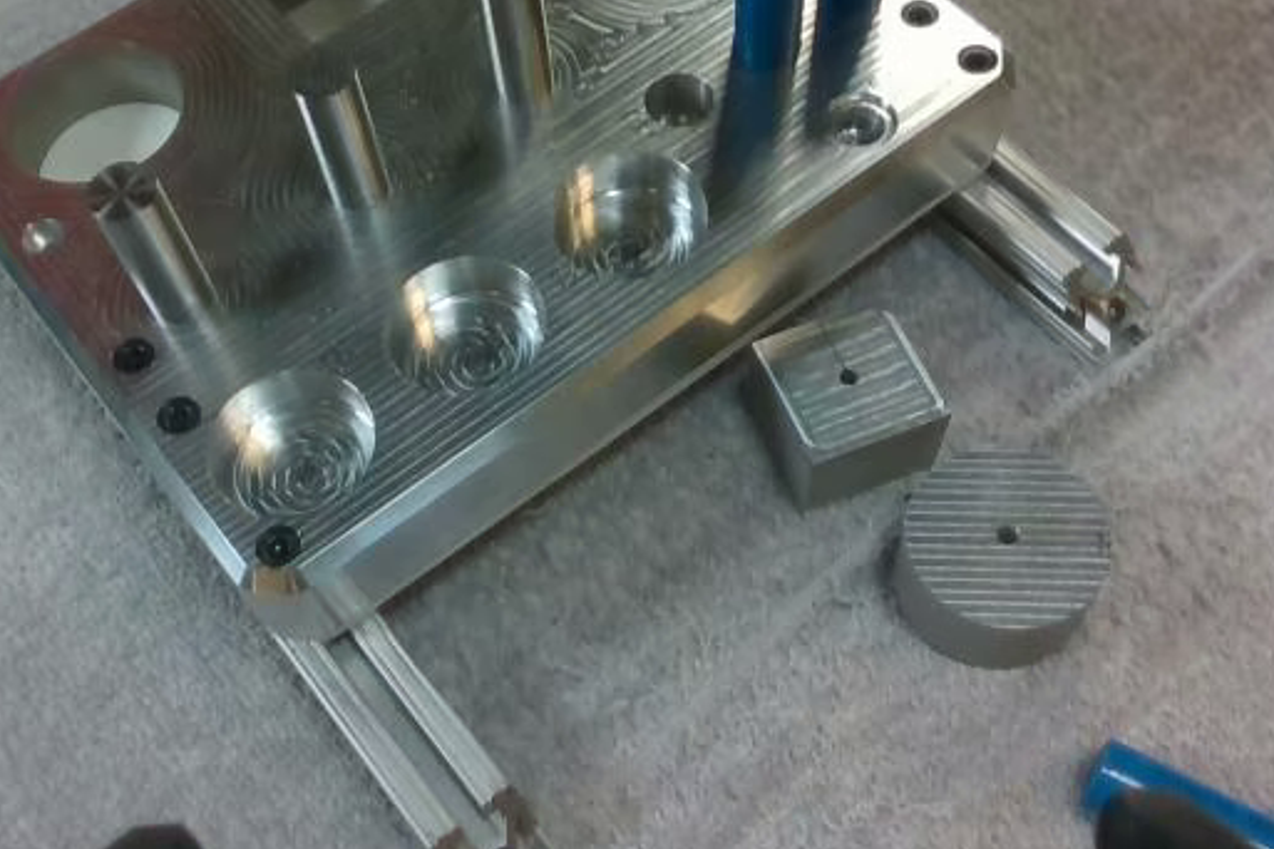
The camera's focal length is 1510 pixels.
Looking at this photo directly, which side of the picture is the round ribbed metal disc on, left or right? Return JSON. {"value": "right"}
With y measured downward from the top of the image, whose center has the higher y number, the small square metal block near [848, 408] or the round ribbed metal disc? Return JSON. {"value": "the round ribbed metal disc"}
